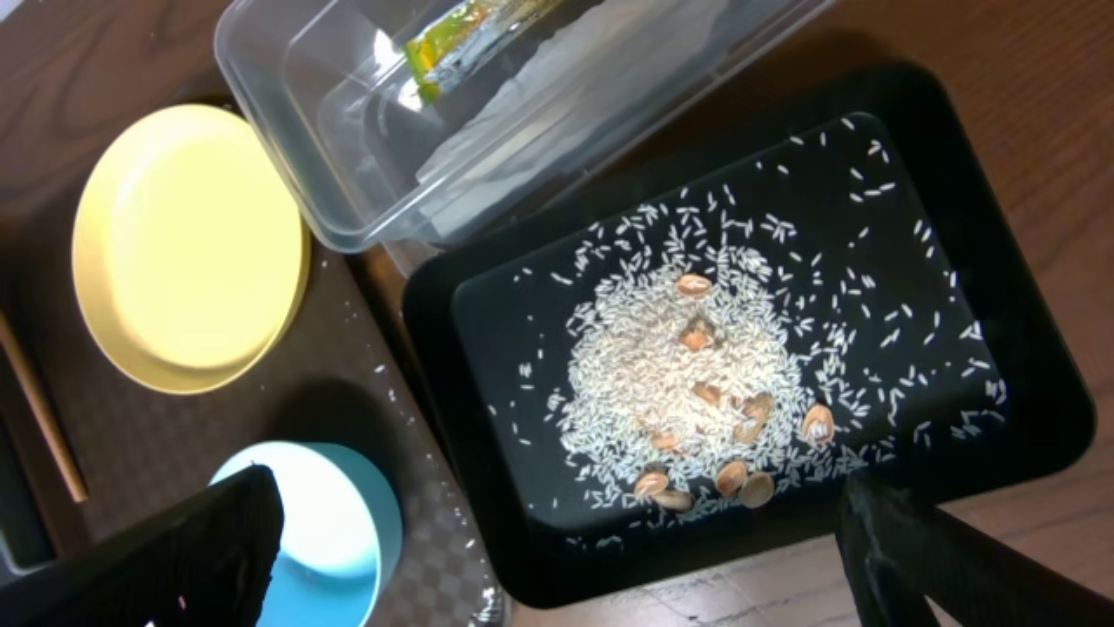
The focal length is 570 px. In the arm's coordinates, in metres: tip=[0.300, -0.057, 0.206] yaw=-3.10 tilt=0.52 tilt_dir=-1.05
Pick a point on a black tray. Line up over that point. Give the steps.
Black tray: pixel (892, 98)
Where the gripper would land: (656, 389)
Gap right in the picture ≈ 0.111 m
Gap up in the picture ≈ 0.141 m
Picture right, in the arm's axes = (cos(yaw), sin(yaw)) = (cos(-3.10), sin(-3.10)) = (-0.999, -0.042)
Picture up, in the arm's axes = (-sin(yaw), cos(yaw)) = (0.042, -0.999)
Move = gap right × picture right + gap up × picture up = 0.111 × (-0.999, -0.042) + 0.141 × (0.042, -0.999) = (-0.105, -0.146) m
Target = tip + move = (0.300, -0.057) + (-0.105, -0.146) = (0.195, -0.203) m
Distance to move = √((-0.105)² + (-0.146)²) = 0.180 m
Lined up before the move (within 0.02 m)? 0.180 ≥ 0.02, so no
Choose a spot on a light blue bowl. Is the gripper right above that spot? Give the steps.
Light blue bowl: pixel (342, 525)
Where the gripper would land: (656, 389)
Gap right in the picture ≈ -0.192 m
Gap up in the picture ≈ -0.089 m
Picture right, in the arm's axes = (cos(yaw), sin(yaw)) = (cos(-3.10), sin(-3.10)) = (-0.999, -0.042)
Picture up, in the arm's axes = (-sin(yaw), cos(yaw)) = (0.042, -0.999)
Move = gap right × picture right + gap up × picture up = -0.192 × (-0.999, -0.042) + (-0.089) × (0.042, -0.999) = (0.188, 0.097) m
Target = tip + move = (0.300, -0.057) + (0.188, 0.097) = (0.488, 0.040) m
Distance to move = √(0.188² + 0.097²) = 0.212 m
Lined up (within 0.02 m)? 0.212 ≥ 0.02, so no
